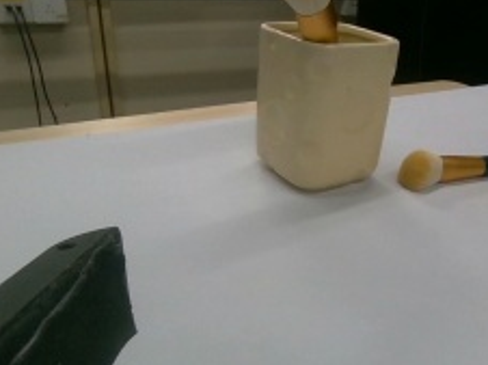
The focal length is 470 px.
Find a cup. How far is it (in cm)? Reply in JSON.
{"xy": [324, 78], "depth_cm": 30.6}
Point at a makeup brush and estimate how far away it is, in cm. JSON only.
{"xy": [428, 169], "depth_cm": 36.7}
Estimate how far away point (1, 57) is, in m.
1.23
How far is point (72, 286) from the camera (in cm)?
7.3
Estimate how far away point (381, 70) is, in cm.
32.6
